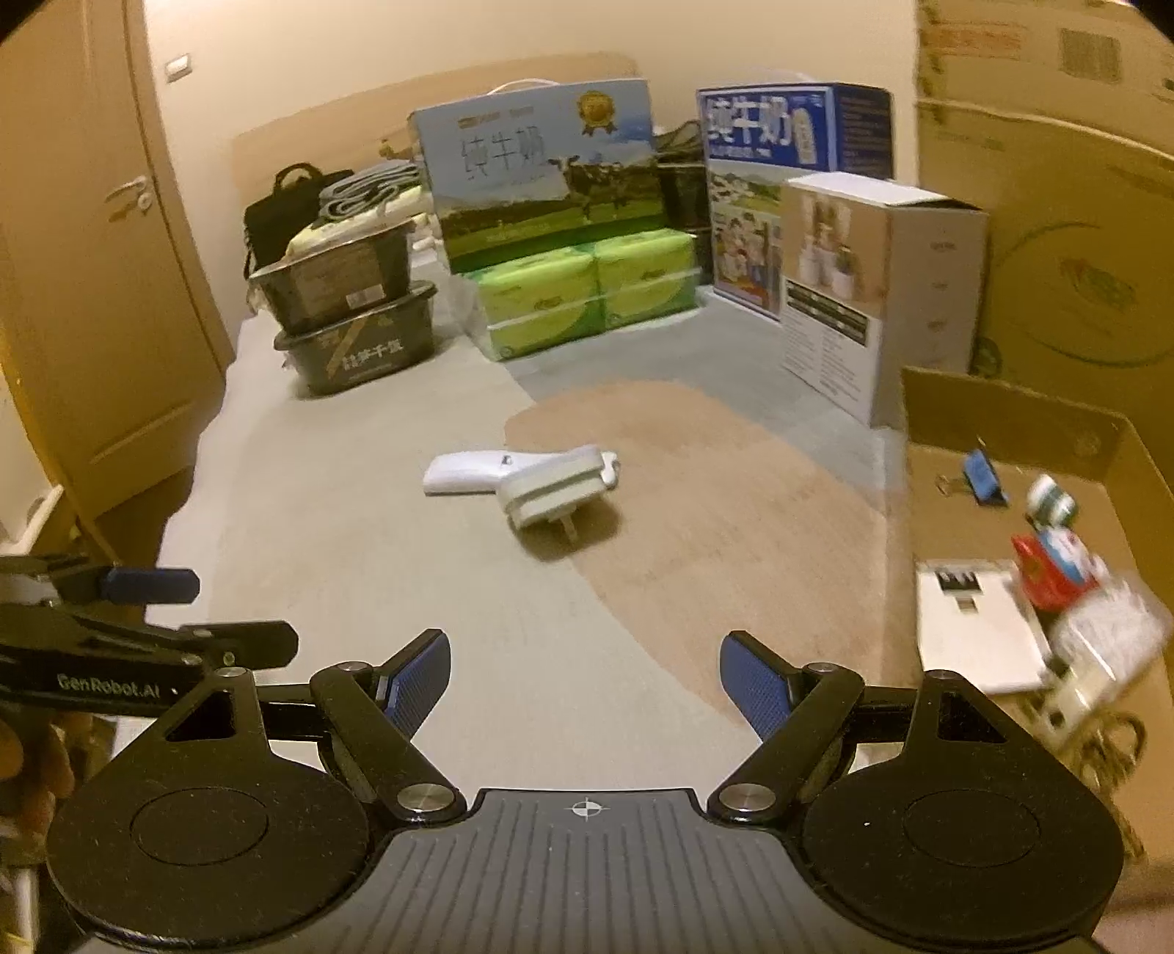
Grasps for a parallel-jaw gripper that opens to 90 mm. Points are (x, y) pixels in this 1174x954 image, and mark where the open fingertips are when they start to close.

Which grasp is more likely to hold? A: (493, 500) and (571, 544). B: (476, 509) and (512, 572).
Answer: A

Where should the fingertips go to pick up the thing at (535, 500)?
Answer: [[492, 528], [622, 489]]

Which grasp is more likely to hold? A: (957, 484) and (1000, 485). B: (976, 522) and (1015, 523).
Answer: A

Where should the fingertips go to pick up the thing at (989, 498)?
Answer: [[950, 482], [1006, 487]]

